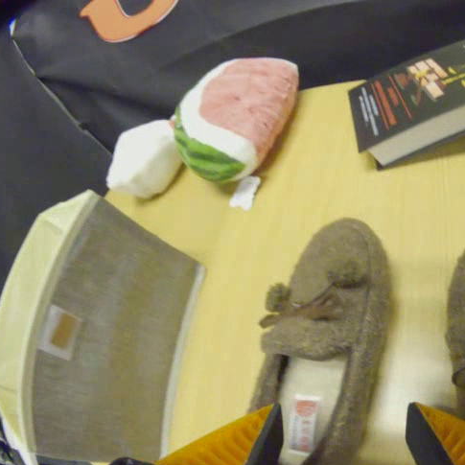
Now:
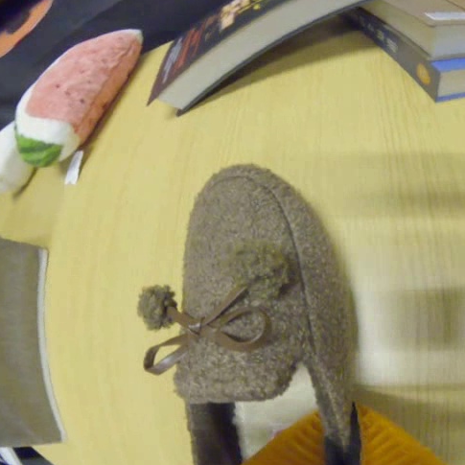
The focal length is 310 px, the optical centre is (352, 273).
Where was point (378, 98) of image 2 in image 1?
out of view
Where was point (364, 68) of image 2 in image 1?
out of view
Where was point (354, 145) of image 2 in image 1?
out of view
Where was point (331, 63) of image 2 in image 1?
out of view
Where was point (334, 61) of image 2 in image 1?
out of view
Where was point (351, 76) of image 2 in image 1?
out of view
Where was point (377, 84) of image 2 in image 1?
out of view
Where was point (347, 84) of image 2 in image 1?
out of view
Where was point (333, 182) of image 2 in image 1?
out of view
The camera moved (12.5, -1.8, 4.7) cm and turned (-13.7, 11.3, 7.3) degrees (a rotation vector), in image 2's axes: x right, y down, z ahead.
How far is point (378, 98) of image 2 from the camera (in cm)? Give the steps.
Match in image 1: out of view, so can't triangulate
Depth ≈ 21.9 cm
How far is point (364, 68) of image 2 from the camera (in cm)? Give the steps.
Match in image 1: out of view, so can't triangulate
Depth ≈ 22.9 cm
